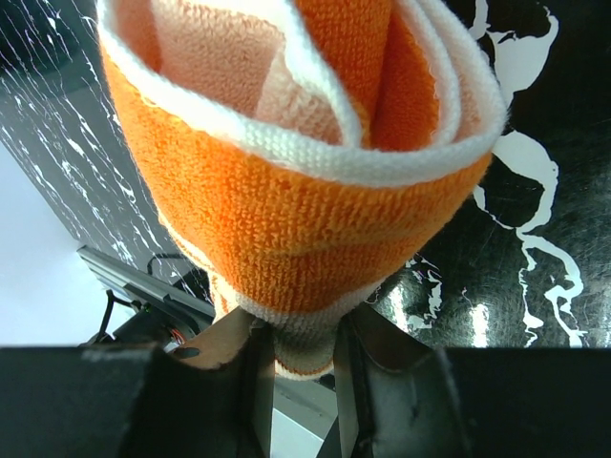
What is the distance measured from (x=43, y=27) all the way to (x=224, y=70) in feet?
0.893

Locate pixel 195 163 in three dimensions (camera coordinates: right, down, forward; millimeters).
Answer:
(-20, -12, 66)

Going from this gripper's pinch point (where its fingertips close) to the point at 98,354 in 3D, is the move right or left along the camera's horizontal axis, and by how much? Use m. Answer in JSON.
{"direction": "left", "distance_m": 0.018}

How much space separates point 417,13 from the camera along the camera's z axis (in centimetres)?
7.8

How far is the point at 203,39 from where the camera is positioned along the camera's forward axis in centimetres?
7.3

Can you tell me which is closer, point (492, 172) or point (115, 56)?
point (115, 56)

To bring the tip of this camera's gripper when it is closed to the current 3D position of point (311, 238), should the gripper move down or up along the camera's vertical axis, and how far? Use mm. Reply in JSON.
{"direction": "up", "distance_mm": 18}

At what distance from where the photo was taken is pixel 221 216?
0.231 feet

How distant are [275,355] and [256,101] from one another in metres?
0.082

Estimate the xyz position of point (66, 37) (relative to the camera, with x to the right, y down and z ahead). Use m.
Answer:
(-0.162, -0.130, 0.247)

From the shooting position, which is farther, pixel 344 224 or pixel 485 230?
pixel 485 230

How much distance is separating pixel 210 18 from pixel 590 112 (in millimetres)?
95

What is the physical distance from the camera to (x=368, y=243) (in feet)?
0.236

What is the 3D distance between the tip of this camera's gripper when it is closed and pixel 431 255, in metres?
0.055

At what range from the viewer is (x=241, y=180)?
2.49 inches

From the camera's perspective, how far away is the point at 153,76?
6.4cm

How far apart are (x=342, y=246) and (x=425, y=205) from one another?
1.7cm

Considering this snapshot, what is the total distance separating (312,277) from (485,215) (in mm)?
81

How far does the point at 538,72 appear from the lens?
97mm

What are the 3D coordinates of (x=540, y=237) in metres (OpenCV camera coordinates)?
(0.077, 0.001, 0.123)

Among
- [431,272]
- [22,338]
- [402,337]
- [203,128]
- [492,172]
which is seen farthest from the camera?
[22,338]

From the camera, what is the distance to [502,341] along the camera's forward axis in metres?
0.161

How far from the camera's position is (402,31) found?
3.06 inches

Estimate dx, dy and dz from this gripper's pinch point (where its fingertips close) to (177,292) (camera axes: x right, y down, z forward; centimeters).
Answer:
(-15.5, 5.1, 29.2)

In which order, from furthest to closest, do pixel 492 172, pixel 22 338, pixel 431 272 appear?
pixel 22 338, pixel 431 272, pixel 492 172

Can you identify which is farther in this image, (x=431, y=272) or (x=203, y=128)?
(x=431, y=272)

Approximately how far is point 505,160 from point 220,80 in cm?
8.9
